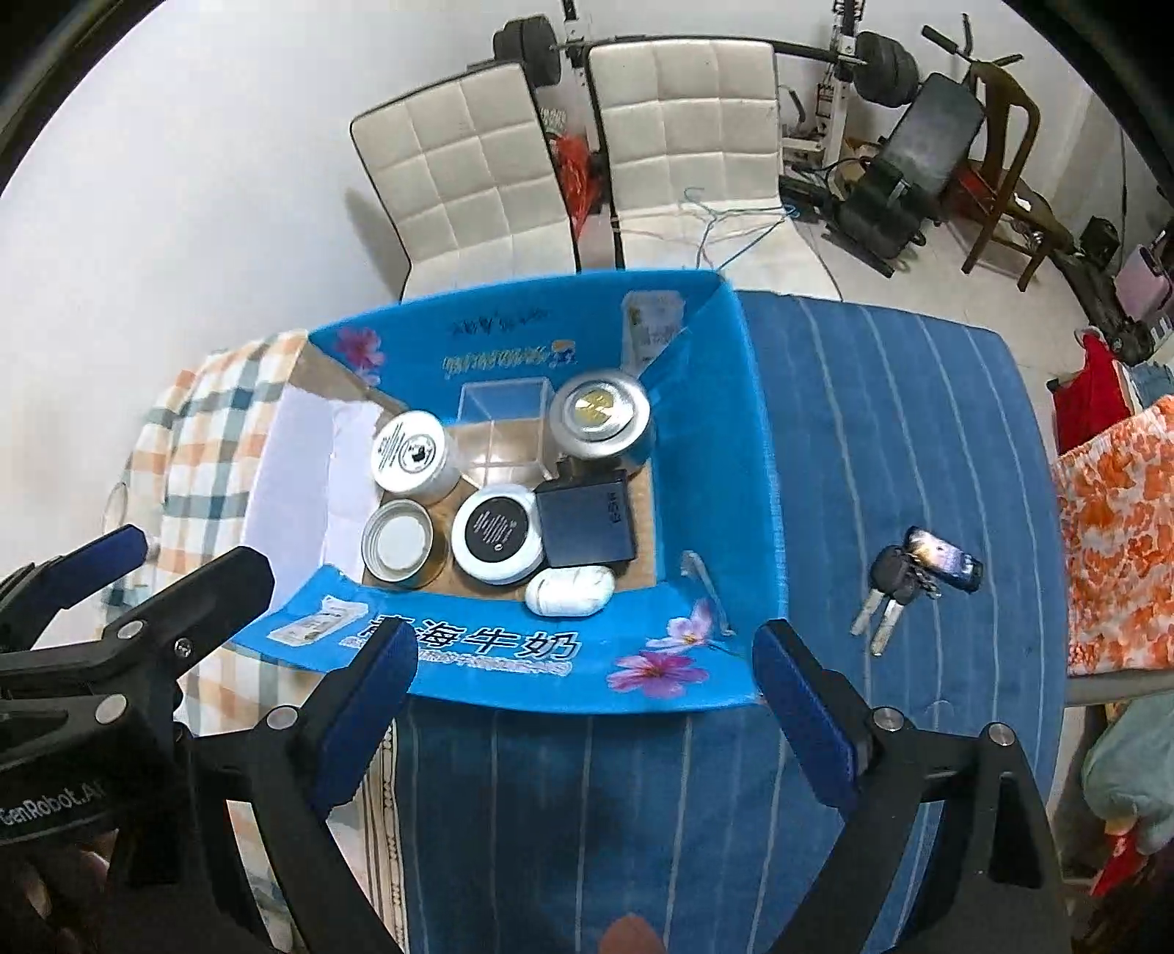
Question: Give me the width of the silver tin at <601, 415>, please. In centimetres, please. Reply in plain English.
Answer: The silver tin at <601, 415>: about 7 centimetres.

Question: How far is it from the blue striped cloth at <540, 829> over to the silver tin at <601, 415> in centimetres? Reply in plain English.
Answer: approx 30 centimetres

